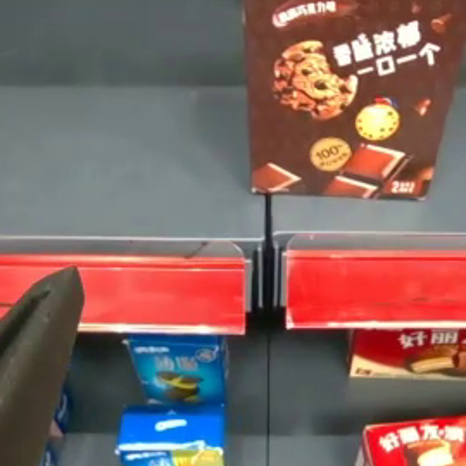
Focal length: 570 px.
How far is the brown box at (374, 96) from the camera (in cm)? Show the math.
Real size ≈ 9.1 cm
Edges: (249, 96), (451, 96)
Size in the image = 451 - 249 = 202 px
Depth = focal length · real size / size in the image = 570 · 9.1 / 202 = 25.7 cm
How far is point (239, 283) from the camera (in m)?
0.29
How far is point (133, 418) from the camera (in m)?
0.51
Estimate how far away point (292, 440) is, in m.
0.63
